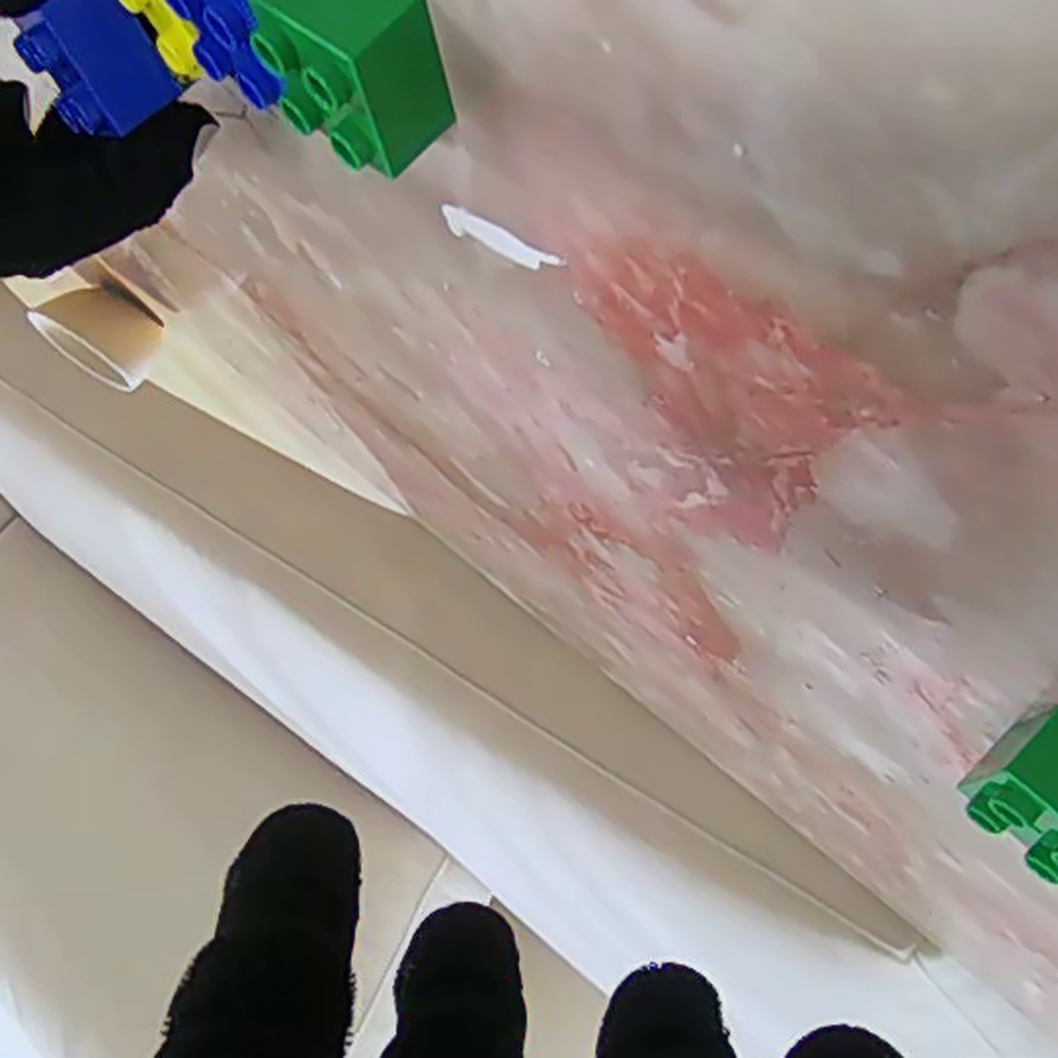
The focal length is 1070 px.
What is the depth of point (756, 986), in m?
0.498
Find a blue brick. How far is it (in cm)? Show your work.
Location: (84, 40)
Endpoints: (59, 84), (146, 29)
Apparent size = √((146 − 59)² + (84 − 29)²) = 103 px
True size ≈ 2.5 cm
Distance from the camera = focal length × true size ÷ apparent size = 1070 × 2.5 ÷ 103 = 26.0 cm
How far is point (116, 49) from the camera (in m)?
0.252
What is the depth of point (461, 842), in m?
0.548
